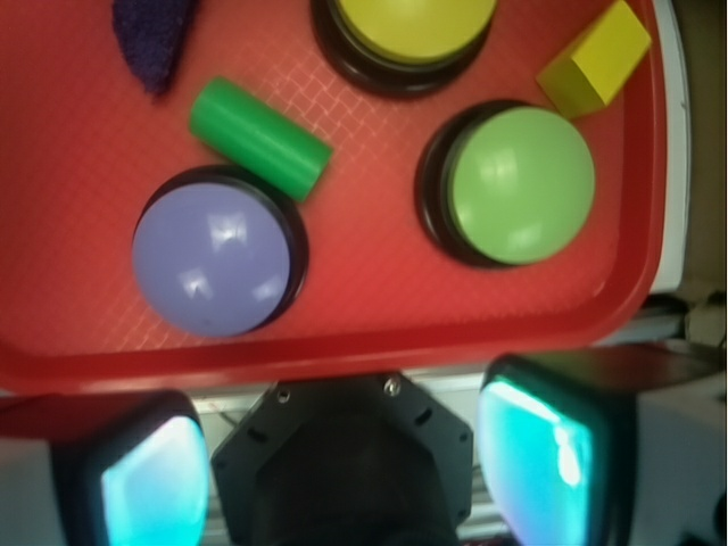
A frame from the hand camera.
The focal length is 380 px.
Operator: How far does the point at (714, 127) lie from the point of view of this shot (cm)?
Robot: I'd estimate 19.8 centimeters.
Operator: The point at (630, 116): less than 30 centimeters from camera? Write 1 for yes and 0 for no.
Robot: 1
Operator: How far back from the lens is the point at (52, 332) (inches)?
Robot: It's 7.8 inches away.
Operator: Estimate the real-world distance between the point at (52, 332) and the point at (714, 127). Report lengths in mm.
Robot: My estimate is 404 millimeters.
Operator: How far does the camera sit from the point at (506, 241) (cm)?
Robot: Roughly 17.3 centimeters.
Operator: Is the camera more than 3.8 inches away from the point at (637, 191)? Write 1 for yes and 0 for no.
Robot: 1
